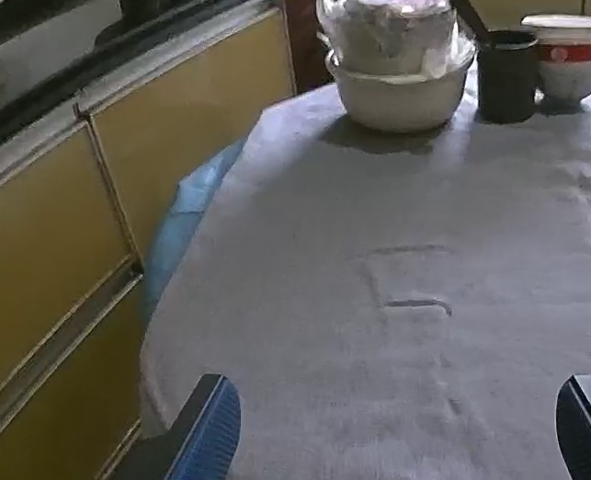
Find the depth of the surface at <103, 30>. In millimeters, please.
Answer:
Roughly 678mm.
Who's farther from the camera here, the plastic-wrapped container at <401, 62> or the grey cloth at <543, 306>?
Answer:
The plastic-wrapped container is further.
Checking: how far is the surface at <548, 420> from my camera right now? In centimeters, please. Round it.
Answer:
33cm or so.
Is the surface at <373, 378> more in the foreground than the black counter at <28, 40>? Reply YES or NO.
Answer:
YES
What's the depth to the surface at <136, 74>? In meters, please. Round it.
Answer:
Roughly 0.66m.
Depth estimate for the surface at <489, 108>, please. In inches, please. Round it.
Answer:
The surface at <489, 108> sits about 26in away.
